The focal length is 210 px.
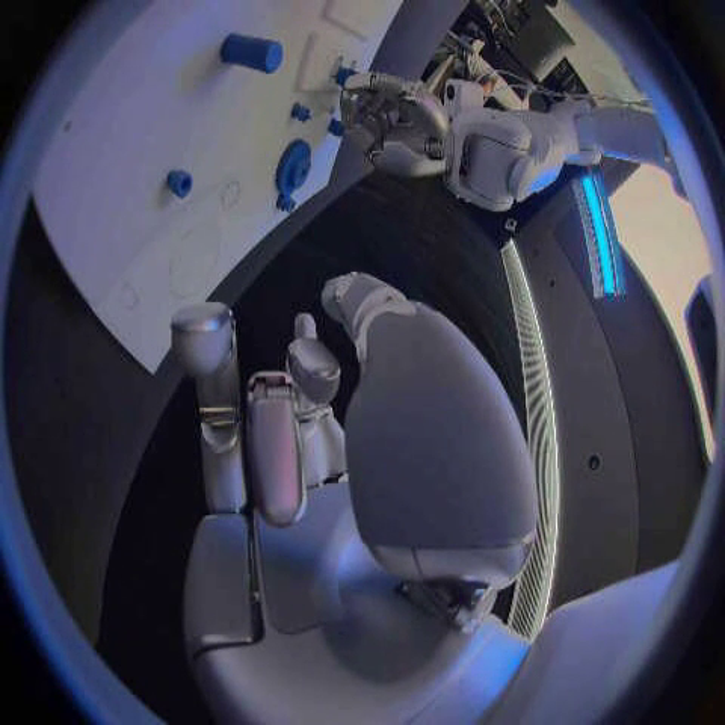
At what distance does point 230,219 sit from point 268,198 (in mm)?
67

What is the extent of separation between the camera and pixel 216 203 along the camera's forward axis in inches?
5.47

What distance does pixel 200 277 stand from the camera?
171mm

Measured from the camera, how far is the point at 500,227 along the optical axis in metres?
1.92

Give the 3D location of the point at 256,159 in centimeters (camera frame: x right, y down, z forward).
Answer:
(-10.2, -16.3, 15.0)

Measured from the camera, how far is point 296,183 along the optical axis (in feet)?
0.72

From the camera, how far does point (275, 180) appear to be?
0.20 metres

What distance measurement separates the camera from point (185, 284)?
0.15m

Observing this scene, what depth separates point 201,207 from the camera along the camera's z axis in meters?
0.12

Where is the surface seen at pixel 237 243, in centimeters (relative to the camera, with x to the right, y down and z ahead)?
(-14.7, -11.7, 21.0)

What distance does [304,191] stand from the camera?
290 millimetres

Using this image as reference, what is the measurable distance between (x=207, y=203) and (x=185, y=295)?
0.08m

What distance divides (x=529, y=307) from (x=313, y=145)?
75.02 inches

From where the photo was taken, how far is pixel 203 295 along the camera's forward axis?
0.626 feet

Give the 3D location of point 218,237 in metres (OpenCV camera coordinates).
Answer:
(-0.146, -0.104, 0.168)
